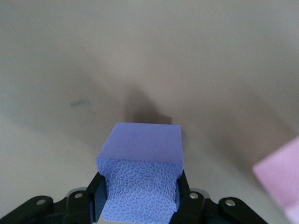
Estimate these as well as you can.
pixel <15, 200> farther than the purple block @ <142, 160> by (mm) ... 110
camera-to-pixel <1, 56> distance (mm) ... 182
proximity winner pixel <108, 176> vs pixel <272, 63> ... pixel <108, 176>
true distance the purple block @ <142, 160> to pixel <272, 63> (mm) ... 145
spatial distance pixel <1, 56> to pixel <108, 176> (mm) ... 150
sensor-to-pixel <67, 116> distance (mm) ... 201
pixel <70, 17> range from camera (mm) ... 167
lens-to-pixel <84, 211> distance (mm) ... 95
